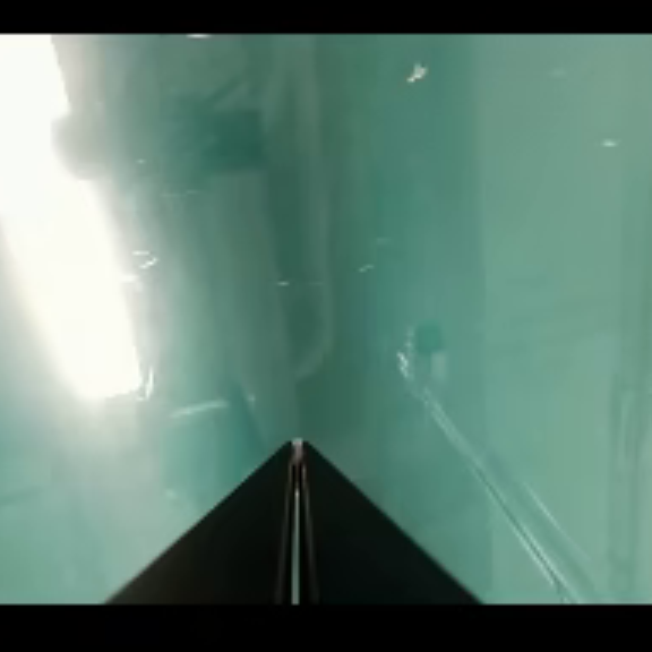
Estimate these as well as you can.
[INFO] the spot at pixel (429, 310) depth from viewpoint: 13.3 in
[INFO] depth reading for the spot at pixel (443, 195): 12.5 in
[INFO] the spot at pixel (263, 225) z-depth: 12.1 in
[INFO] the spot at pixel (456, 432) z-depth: 14.4 in
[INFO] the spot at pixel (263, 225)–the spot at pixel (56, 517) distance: 6.0 in
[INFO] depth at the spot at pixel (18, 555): 13.5 in
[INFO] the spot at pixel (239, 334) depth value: 12.8 in
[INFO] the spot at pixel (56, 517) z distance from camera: 13.4 in
